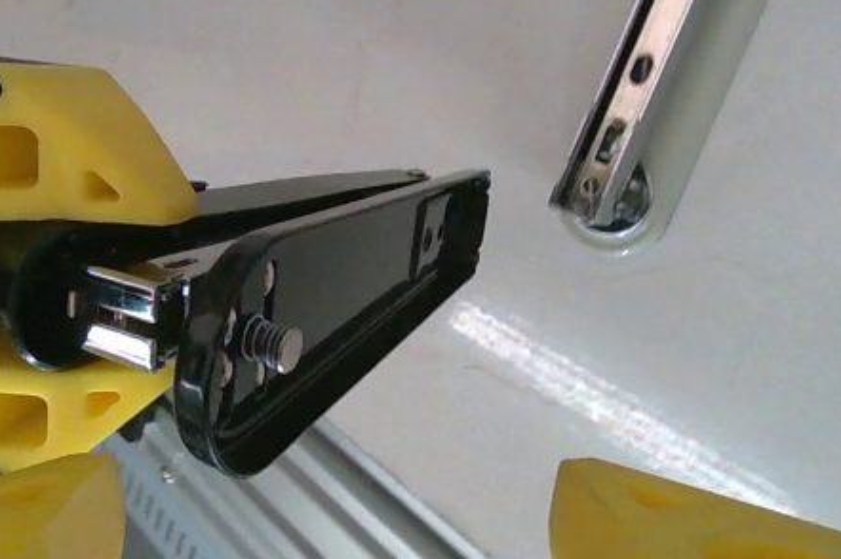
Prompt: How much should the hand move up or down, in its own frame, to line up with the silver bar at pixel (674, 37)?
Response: Move the gripper 1.0 in up.

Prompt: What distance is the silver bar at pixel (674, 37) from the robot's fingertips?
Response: Looks like 6.9 in.

